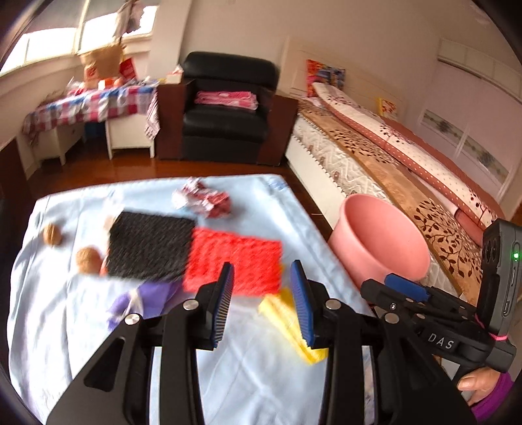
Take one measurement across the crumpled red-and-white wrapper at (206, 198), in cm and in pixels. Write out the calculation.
Physical size ≈ 8.2 cm
Edges: (177, 189), (230, 206)
Apparent size = sqrt((230 - 177)^2 + (206 - 189)^2) = 56 px
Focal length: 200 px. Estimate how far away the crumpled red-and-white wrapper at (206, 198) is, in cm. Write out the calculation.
Distance = focal length * physical size / apparent size = 200 * 8.2 / 56 = 29.3 cm
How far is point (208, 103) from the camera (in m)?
1.24
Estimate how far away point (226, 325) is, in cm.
18.9
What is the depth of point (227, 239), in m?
0.20
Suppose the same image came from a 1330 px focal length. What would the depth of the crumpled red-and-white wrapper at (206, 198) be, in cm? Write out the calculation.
Distance = focal length * physical size / apparent size = 1330 * 8.2 / 56 = 194.7 cm
